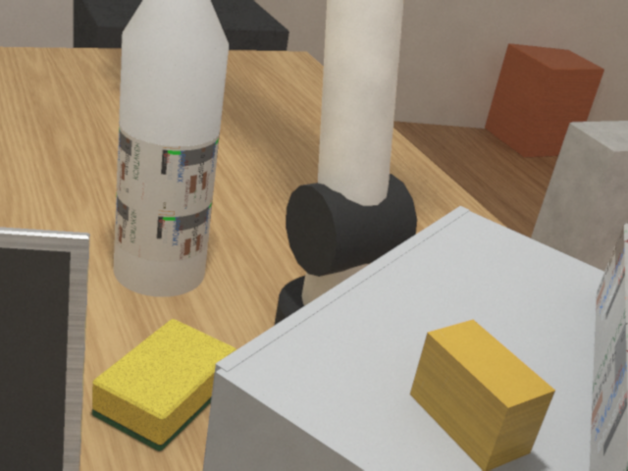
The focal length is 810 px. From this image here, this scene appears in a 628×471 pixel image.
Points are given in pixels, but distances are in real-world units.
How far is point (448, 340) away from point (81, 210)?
611mm

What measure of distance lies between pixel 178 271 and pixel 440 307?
1.222 feet

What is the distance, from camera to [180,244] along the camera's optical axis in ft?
2.39

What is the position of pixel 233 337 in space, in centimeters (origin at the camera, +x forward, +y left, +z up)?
(71.8, 7.2, -9.0)

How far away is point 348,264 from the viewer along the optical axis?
659 millimetres

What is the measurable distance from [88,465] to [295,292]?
0.797ft

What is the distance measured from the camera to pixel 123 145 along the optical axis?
0.69 metres

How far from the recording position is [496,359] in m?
0.33

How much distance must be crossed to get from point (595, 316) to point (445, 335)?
0.452ft

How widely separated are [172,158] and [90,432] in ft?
0.76

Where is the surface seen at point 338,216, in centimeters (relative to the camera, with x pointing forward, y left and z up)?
(63.6, -1.9, 1.5)

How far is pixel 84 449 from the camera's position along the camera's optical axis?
57.9 cm

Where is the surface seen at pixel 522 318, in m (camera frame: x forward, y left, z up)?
(0.428, -0.110, -0.044)

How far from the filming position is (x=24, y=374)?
1.471ft

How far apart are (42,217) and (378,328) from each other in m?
0.55

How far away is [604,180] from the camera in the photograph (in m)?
1.79

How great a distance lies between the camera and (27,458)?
46.5 cm

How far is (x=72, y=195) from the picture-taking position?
0.89 m
